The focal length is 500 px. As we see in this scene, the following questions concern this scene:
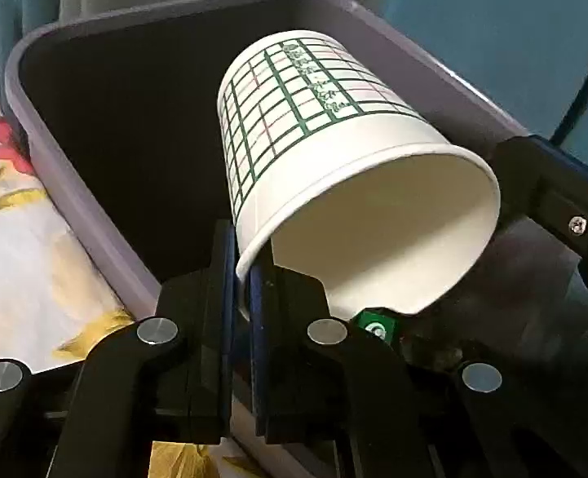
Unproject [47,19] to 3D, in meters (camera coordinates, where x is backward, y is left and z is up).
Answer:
(-0.446, 0.264, 0.225)

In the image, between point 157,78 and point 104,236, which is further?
point 157,78

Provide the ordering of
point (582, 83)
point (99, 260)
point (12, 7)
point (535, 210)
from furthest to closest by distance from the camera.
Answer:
point (12, 7), point (582, 83), point (99, 260), point (535, 210)

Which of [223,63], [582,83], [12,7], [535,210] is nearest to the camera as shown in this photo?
[535,210]

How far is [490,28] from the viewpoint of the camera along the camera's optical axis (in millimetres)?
256

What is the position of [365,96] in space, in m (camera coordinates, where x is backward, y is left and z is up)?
(-0.117, -0.018, 0.034)

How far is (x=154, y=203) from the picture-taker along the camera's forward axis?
32.4 centimetres

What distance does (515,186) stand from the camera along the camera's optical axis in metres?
0.14

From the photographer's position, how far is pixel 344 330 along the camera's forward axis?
0.282 feet

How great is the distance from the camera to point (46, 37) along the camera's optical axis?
181 millimetres

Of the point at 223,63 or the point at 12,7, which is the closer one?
the point at 223,63

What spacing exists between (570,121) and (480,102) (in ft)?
0.19

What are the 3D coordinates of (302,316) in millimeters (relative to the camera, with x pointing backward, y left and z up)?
(-93, -2, -15)

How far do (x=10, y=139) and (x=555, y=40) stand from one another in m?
0.29

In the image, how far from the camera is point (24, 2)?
447 mm

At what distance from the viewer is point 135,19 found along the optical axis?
0.21 meters

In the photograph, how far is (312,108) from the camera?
115 mm

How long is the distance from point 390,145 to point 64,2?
446mm

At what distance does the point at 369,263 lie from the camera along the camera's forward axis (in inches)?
5.86

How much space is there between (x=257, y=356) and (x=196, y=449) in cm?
8.8

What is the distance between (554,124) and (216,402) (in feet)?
0.86

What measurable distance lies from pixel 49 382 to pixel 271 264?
0.05 m

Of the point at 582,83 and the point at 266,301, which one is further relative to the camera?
the point at 582,83
